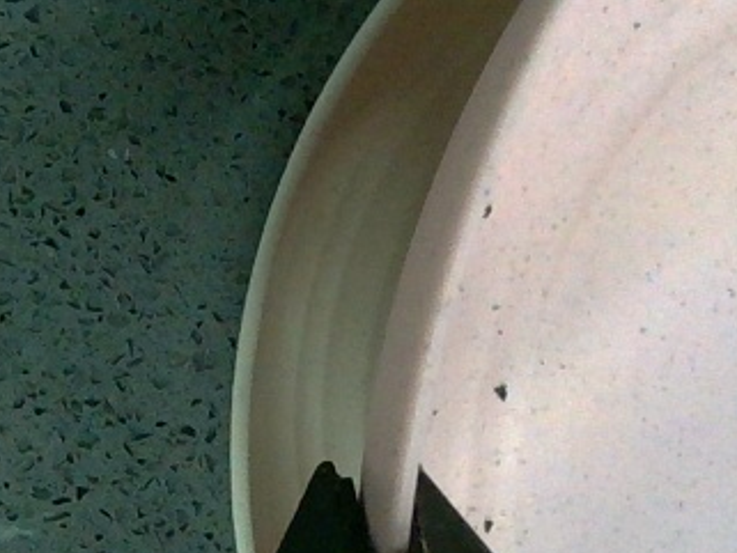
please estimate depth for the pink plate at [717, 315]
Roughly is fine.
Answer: 14cm
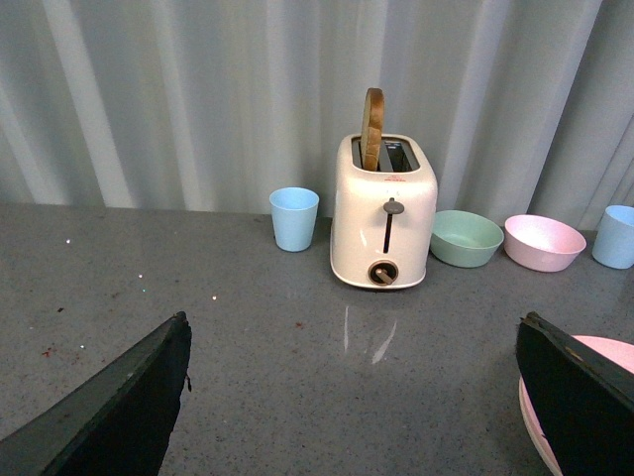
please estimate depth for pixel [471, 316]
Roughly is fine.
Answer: 53cm
